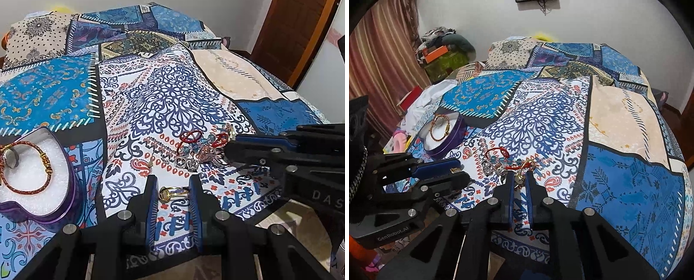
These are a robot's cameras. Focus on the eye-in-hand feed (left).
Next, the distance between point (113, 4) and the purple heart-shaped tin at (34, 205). About 148.1 cm.
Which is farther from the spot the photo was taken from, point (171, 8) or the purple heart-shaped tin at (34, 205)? It would be point (171, 8).
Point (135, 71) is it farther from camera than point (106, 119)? Yep
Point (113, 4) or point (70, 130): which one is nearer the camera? Point (70, 130) is in front.
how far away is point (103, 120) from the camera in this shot About 21.6 cm from the camera.
